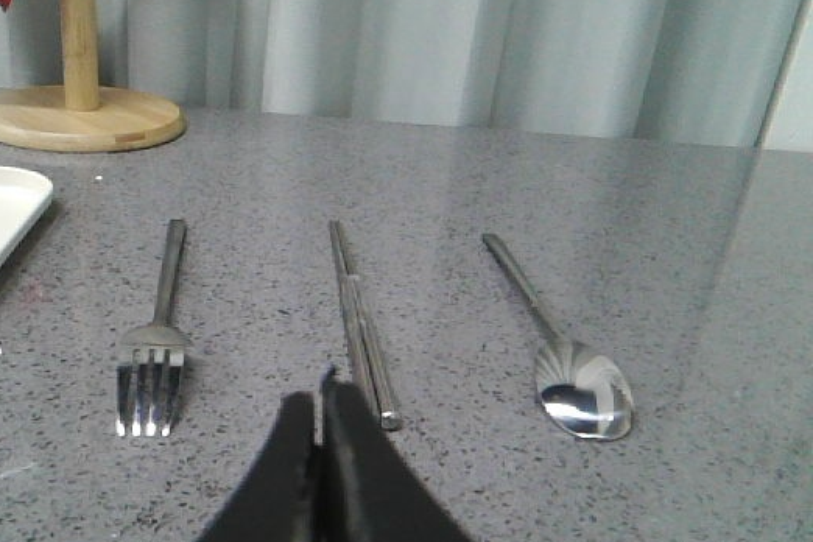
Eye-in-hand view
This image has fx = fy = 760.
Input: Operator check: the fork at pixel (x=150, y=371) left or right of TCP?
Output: left
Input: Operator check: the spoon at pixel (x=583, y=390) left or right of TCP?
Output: right
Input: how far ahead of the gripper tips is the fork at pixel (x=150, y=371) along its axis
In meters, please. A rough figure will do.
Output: 0.14 m
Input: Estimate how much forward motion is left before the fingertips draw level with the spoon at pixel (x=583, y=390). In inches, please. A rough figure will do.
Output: 6 in
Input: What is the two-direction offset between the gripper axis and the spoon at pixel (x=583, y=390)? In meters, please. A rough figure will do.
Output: 0.10 m to the right, then 0.09 m down
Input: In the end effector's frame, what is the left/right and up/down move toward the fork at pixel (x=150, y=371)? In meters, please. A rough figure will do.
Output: 0.06 m to the left, then 0.07 m down
